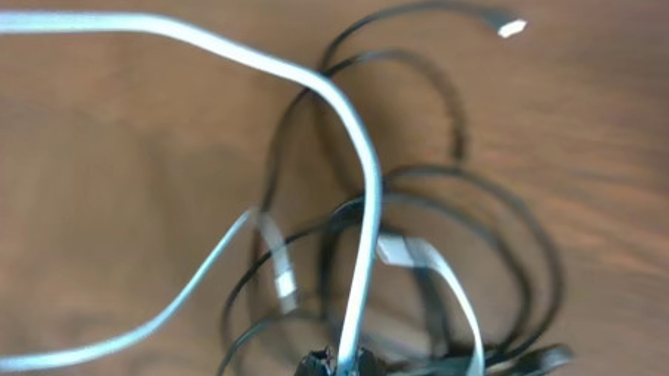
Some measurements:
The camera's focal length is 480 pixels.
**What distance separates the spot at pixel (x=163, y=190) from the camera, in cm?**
46.9 centimetres

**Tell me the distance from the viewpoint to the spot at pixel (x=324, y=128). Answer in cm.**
41.6 centimetres

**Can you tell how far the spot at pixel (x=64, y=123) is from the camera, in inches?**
21.7 inches

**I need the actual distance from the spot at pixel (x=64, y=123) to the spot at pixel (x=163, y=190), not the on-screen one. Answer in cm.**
18.3 centimetres

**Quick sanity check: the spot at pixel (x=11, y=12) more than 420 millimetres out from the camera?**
yes

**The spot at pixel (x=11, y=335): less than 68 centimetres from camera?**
yes

